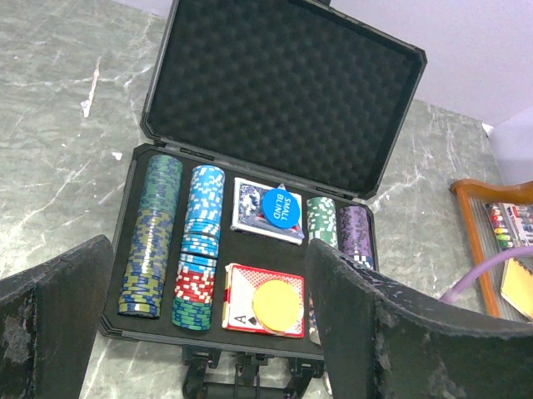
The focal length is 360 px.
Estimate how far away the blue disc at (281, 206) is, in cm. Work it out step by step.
True span ~ 4.8 cm
Opposite edges: (281, 189), (281, 228)
Span in the image = 228 - 189 = 39 px
Depth = focal length * true span / span in the image = 360 * 4.8 / 39 = 44.3 cm
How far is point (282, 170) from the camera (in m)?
0.477
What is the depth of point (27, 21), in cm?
47.8
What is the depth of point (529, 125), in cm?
76.8
